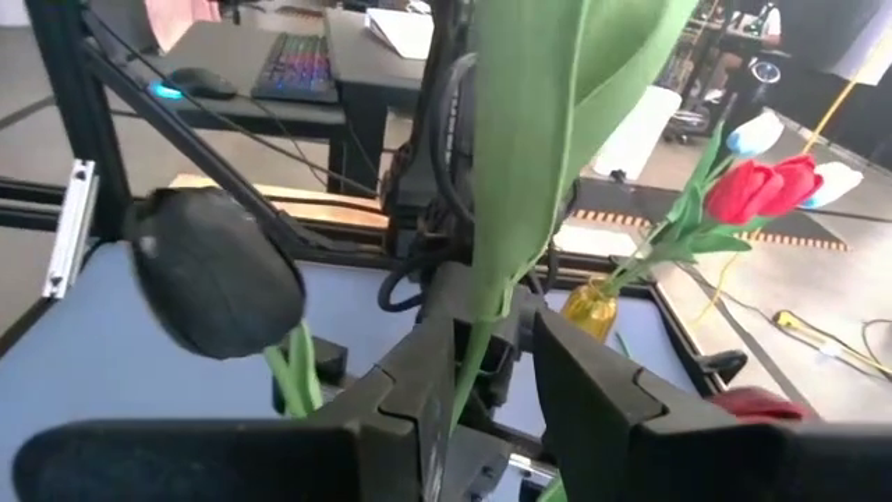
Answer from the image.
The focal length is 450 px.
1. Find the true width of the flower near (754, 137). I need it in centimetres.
Something like 3.3 centimeters.
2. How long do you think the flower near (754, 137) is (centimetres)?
It comes to about 5.7 centimeters.
